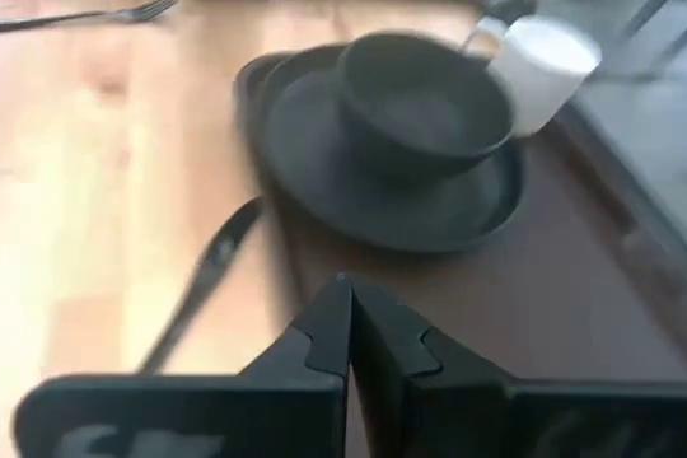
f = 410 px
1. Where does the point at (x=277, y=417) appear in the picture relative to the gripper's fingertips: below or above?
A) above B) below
B)
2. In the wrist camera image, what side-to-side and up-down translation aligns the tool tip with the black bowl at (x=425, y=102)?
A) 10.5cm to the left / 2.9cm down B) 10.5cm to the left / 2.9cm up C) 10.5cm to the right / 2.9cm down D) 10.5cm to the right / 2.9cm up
D)
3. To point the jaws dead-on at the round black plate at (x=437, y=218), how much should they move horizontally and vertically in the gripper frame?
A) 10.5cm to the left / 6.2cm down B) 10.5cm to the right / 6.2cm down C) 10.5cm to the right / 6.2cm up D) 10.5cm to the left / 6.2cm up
B)
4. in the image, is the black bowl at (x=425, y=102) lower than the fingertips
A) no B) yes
A)
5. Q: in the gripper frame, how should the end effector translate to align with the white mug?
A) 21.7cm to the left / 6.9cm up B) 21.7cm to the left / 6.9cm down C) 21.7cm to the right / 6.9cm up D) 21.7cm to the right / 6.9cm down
C)
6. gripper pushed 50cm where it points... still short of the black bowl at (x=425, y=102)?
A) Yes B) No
B)
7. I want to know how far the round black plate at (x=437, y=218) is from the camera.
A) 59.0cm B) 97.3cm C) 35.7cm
C)
